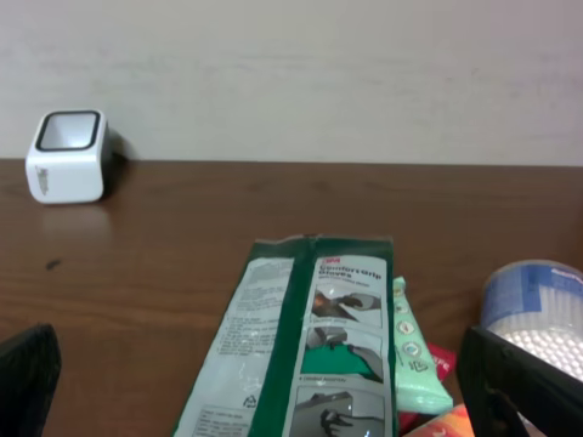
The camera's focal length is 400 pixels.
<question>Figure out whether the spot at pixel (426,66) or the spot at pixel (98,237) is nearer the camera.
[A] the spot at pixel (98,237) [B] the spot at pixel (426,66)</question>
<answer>A</answer>
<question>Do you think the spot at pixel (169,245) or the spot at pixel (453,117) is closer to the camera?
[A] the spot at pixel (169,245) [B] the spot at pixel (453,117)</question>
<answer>A</answer>
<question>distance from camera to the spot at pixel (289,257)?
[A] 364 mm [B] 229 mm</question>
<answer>A</answer>
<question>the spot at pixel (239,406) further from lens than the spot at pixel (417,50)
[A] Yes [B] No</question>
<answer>B</answer>
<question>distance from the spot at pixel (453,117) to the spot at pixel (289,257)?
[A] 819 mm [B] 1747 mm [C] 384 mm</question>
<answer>C</answer>
